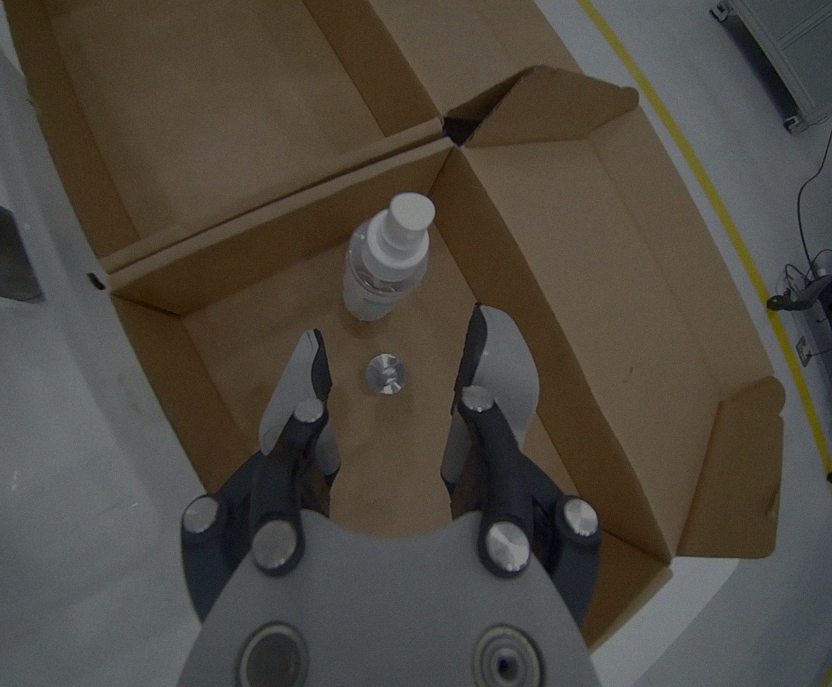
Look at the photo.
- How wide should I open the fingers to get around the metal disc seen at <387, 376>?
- 2.9 centimetres
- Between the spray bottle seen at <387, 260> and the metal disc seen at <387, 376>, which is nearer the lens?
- the spray bottle
